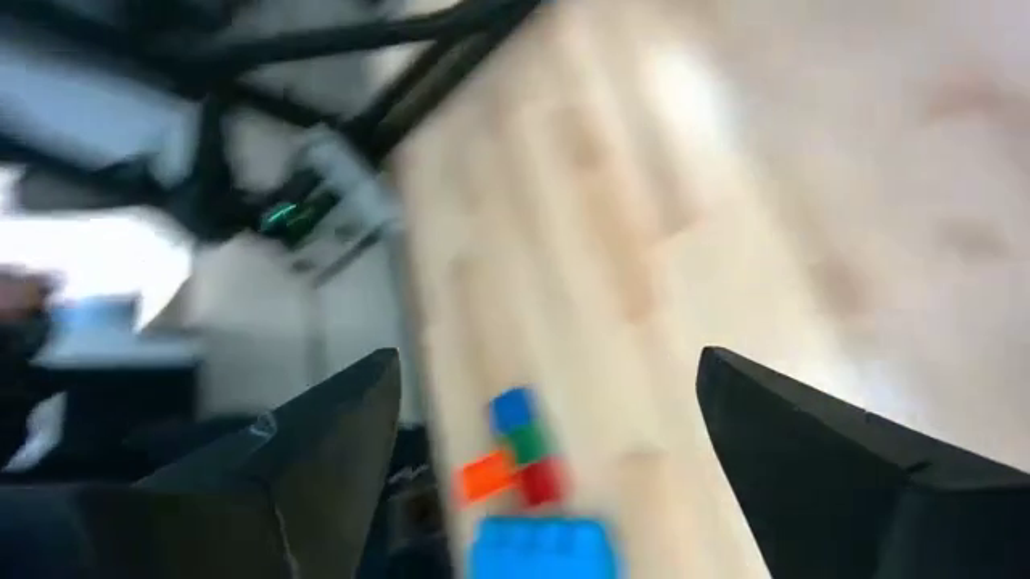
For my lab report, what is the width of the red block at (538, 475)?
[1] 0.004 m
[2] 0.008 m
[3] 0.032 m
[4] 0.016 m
[3] 0.032 m
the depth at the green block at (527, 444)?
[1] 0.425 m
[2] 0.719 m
[1] 0.425 m
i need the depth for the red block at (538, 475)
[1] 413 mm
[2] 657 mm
[1] 413 mm
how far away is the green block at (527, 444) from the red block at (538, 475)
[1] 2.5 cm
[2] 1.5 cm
[1] 2.5 cm
